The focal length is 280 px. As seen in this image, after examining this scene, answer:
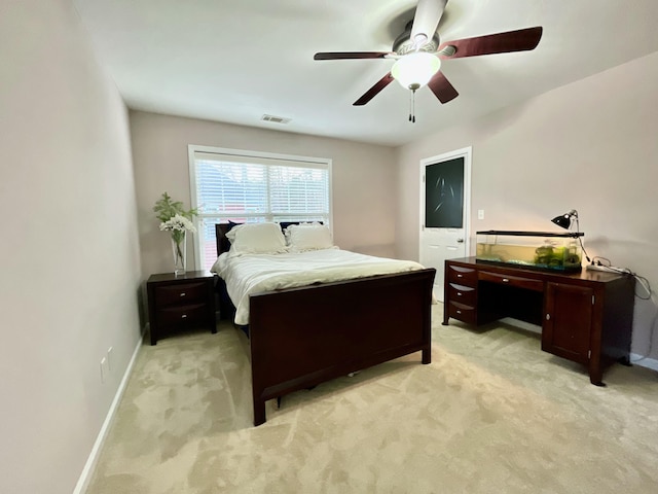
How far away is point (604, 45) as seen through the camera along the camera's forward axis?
1.94 m

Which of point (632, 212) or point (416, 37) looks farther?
point (632, 212)

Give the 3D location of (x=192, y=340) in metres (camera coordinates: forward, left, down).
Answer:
(2.80, 1.38, 0.94)

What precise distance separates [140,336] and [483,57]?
382 cm

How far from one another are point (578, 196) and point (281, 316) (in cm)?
283

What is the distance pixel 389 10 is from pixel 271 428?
2.50 m

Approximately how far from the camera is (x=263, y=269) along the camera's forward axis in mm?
2162

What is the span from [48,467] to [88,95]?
6.25ft

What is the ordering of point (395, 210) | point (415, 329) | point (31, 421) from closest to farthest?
point (31, 421)
point (415, 329)
point (395, 210)

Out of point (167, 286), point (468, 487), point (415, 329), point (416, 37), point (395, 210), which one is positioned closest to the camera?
point (468, 487)

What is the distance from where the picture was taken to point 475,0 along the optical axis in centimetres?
152

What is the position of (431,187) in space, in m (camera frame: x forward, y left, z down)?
(3.99, -1.48, -0.85)

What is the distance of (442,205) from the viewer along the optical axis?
3.84m

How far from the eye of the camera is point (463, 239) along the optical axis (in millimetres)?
3576

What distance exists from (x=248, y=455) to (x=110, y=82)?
9.35 feet

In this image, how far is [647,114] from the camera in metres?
2.10

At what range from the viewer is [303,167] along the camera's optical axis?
3.95 metres

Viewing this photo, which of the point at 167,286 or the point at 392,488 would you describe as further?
the point at 167,286

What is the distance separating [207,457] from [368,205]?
378 cm

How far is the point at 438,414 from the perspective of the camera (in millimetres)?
1667

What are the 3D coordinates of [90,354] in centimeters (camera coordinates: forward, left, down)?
(143, 123, 56)

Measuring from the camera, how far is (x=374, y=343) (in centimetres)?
203

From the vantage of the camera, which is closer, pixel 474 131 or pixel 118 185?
pixel 118 185
